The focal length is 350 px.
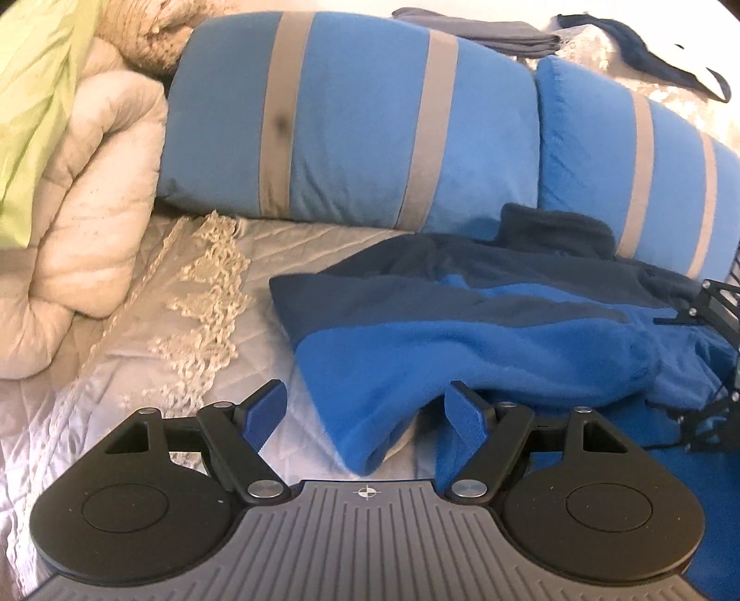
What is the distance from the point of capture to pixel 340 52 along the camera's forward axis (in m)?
0.35

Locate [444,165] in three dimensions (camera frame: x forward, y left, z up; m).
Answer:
(0.408, -0.096, 0.184)

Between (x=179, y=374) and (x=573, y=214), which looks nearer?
(x=179, y=374)

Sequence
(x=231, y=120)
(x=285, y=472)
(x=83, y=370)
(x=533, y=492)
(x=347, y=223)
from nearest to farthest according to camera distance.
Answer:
(x=533, y=492) < (x=285, y=472) < (x=83, y=370) < (x=231, y=120) < (x=347, y=223)

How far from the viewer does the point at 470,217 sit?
439 millimetres

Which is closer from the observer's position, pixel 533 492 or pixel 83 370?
pixel 533 492

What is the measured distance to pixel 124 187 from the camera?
0.960ft

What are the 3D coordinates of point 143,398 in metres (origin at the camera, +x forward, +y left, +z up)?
(0.223, 0.178, -0.070)

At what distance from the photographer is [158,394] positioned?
0.748 ft

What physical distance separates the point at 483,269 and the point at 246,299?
0.784ft

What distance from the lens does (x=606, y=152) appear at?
402 mm

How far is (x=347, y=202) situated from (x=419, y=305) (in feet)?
0.71

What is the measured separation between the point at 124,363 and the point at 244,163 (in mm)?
273

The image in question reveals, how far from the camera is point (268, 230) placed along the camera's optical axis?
0.42m

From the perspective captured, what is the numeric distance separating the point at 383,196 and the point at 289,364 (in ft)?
0.84

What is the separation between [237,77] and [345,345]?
14.35 inches

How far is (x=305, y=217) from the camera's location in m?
0.44

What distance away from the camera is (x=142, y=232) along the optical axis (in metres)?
0.32

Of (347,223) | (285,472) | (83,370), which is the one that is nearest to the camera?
(285,472)

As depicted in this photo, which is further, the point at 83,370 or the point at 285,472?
the point at 83,370

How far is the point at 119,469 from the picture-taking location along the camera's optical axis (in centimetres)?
5.6

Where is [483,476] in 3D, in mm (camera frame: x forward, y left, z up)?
(63, -24, -35)

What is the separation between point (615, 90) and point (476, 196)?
0.34 meters
